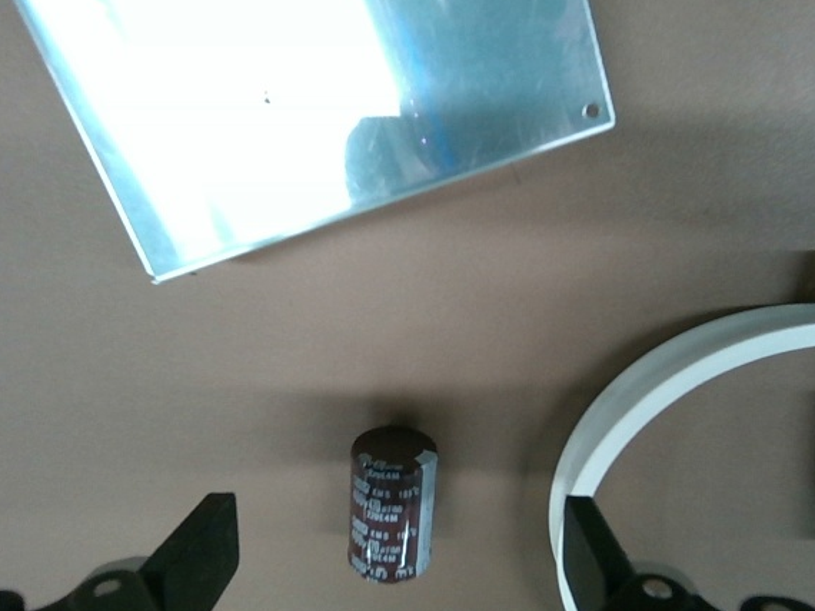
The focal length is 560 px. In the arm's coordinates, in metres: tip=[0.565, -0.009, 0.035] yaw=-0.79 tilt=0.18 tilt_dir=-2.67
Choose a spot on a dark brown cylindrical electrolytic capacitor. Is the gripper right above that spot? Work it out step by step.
Dark brown cylindrical electrolytic capacitor: pixel (393, 460)
Where the gripper would land: (406, 492)
Offset right in the picture ~ -0.005 m
Offset up in the picture ~ 0.009 m
Picture right, in the arm's axes = (cos(yaw), sin(yaw)) = (cos(-0.79), sin(-0.79)) = (0.704, -0.710)
Picture up, in the arm's axes = (-sin(yaw), cos(yaw)) = (0.710, 0.704)
Move = offset right * picture right + offset up * picture up = -0.005 * (0.704, -0.710) + 0.009 * (0.710, 0.704) = (0.003, 0.010) m
Goal = tip + move = (0.565, -0.009) + (0.003, 0.010) = (0.568, 0.001) m
Distance to move = sqrt(0.003**2 + 0.010**2) = 0.010 m
Lined up (within 0.02 m)? 0.010 < 0.02, so yes
